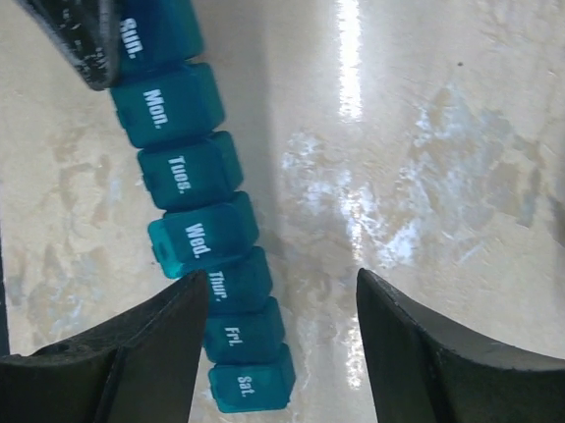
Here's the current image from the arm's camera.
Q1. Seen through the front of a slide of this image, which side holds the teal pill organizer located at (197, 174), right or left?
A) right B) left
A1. B) left

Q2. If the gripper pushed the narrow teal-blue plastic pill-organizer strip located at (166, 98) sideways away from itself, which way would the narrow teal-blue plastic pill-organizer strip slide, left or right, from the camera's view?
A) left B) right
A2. A) left

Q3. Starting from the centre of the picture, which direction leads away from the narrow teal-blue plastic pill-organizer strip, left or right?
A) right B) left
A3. A) right

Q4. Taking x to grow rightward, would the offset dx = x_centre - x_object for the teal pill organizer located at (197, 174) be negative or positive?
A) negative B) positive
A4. B) positive

